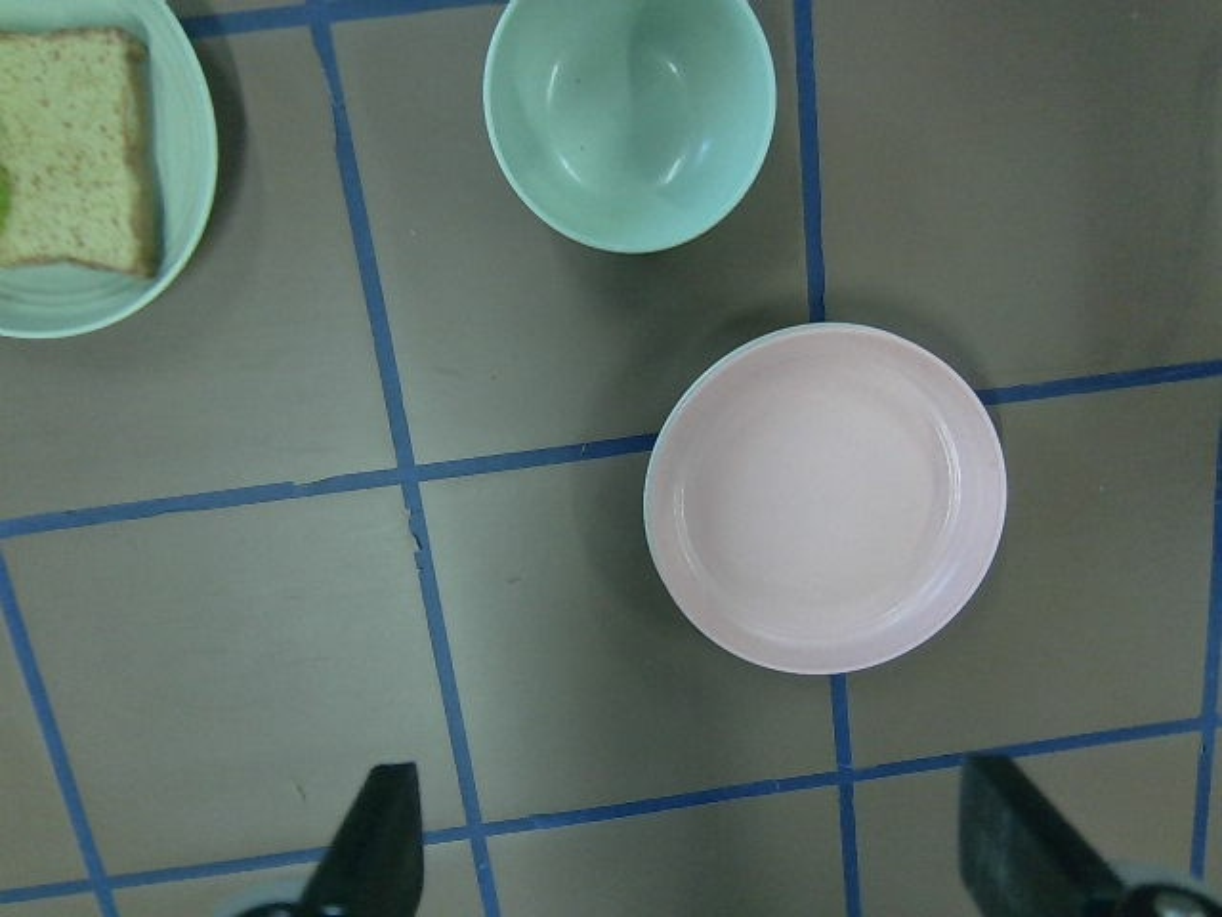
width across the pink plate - 20.1 centimetres
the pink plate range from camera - 51.4 centimetres
